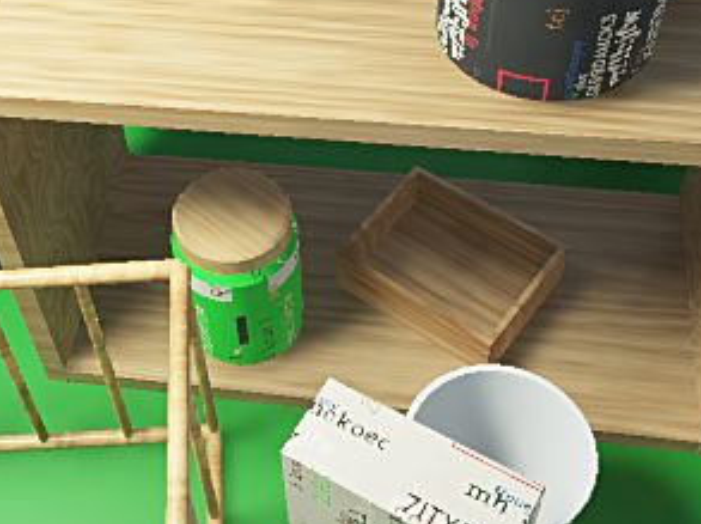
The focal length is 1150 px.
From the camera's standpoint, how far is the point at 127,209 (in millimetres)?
703

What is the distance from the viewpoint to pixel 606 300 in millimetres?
665

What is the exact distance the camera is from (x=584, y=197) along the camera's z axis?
0.71 meters

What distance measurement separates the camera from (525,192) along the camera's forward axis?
71.0 cm

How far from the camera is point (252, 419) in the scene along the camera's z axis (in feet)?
2.08

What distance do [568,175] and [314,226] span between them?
165 mm

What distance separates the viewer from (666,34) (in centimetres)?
46.8

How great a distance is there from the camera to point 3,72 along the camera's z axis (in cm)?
46.0

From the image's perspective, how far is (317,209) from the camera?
70.3 centimetres

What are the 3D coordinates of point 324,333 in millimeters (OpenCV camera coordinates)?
(-15, 40, 651)

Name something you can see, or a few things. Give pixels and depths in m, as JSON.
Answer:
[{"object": "jar", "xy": [240, 264], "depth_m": 0.560}]

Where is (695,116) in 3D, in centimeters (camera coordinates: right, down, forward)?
(12.8, -5.5, 44.3)
